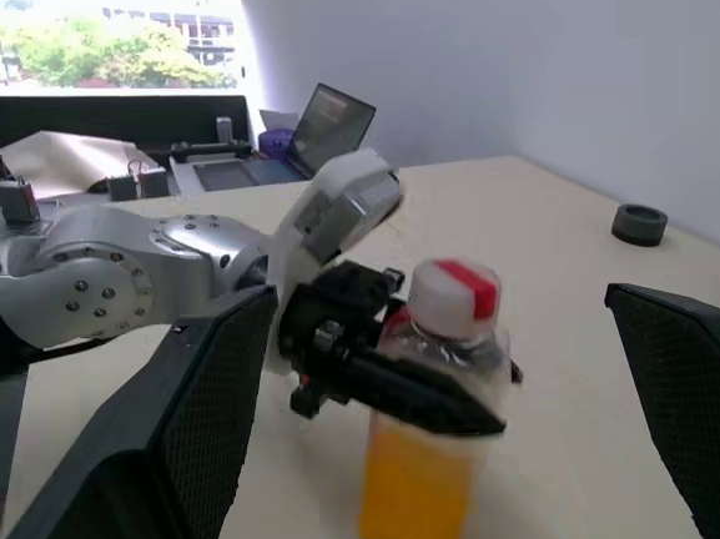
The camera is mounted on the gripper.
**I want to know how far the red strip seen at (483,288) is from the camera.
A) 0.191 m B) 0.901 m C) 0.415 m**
A

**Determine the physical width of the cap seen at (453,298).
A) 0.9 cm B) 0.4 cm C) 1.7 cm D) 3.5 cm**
D

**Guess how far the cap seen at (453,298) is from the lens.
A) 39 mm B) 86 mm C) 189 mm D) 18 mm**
C

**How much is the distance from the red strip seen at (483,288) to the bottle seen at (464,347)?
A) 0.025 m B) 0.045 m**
A

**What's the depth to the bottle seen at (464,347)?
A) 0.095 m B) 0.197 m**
B

